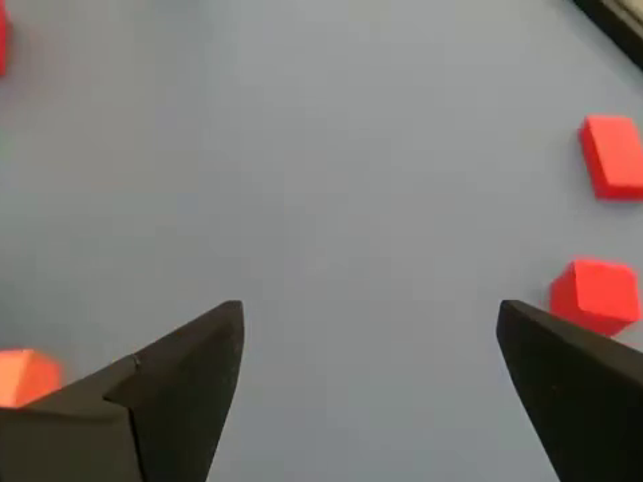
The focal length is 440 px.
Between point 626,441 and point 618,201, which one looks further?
point 618,201

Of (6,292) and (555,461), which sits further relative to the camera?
(6,292)

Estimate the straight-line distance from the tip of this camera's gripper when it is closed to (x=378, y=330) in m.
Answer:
0.122

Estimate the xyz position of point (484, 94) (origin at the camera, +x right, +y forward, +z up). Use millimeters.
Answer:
(122, 323, 110)

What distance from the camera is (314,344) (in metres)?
0.224

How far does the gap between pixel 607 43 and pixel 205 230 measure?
0.358 meters

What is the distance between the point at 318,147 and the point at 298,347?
0.141 meters

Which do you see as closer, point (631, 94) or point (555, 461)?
point (555, 461)

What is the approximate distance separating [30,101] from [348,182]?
0.259 metres

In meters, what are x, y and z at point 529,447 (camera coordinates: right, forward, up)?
(0.095, 0.194, -0.094)

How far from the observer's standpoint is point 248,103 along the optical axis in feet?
1.065

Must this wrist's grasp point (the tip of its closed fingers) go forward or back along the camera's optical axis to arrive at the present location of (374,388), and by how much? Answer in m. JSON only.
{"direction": "forward", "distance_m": 0.102}

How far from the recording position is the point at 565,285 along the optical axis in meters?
0.216

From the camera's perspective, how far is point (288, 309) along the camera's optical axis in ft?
0.770

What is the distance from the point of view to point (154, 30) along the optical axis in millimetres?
381

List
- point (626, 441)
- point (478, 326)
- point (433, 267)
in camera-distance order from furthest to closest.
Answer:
point (433, 267) > point (478, 326) > point (626, 441)

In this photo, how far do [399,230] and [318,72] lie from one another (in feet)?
0.521

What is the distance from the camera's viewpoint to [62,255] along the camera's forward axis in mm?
259

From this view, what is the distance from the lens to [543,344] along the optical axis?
0.280 feet

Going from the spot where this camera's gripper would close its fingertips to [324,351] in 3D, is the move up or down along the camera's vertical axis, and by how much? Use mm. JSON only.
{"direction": "down", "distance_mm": 38}

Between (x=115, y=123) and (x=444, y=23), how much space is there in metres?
0.282

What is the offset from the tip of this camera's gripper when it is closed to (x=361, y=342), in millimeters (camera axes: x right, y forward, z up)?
(8, 115, -33)

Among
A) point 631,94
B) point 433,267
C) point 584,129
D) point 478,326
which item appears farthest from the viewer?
point 631,94

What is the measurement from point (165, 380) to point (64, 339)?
7.90 inches

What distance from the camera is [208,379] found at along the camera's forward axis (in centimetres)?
8.2

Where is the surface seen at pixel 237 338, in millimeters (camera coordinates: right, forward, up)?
(-19, 99, -22)

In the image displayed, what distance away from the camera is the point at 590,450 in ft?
0.240
